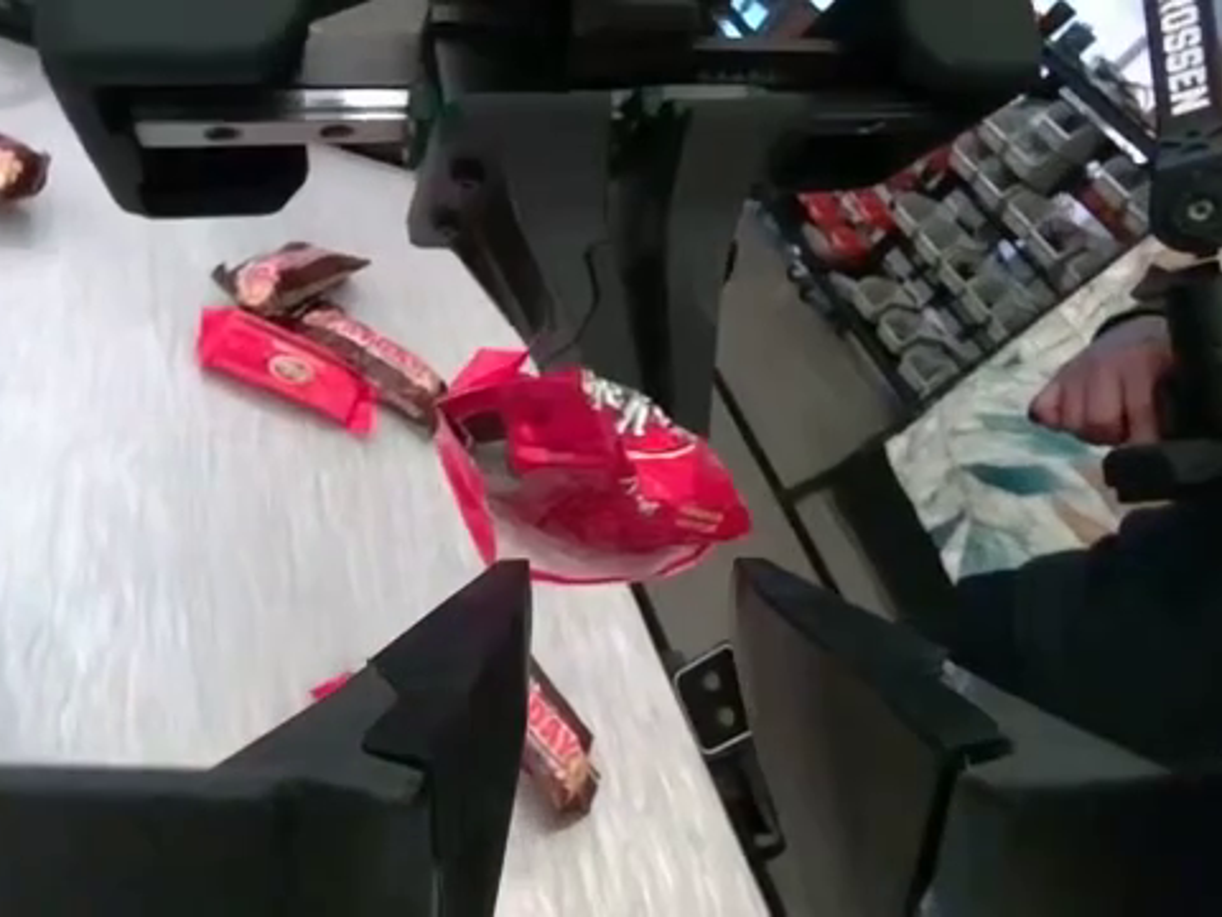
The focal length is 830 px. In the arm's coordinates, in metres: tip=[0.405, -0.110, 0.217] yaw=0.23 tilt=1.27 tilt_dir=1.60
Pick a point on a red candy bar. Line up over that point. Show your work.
Red candy bar: pixel (263, 355)
Going straight down, the gripper lands: below the image
Gap right in the image ≈ -0.058 m
Gap up in the image ≈ 0.259 m
Image right, in the arm's axes = (cos(yaw), sin(yaw)) = (cos(0.23), sin(0.23)) = (0.974, 0.228)
Image up, in the arm's axes = (-sin(yaw), cos(yaw)) = (-0.228, 0.974)
Move = gap right · image right + gap up · image up = -0.058 · (0.974, 0.228) + 0.259 · (-0.228, 0.974) = (-0.116, 0.239) m
New position = tip + move = (0.405, -0.110) + (-0.116, 0.239) = (0.289, 0.129) m
Distance to move = √((-0.116)² + 0.239²) = 0.266 m
Lined up before the move (within 0.02 m)? 0.266 ≥ 0.02, so no
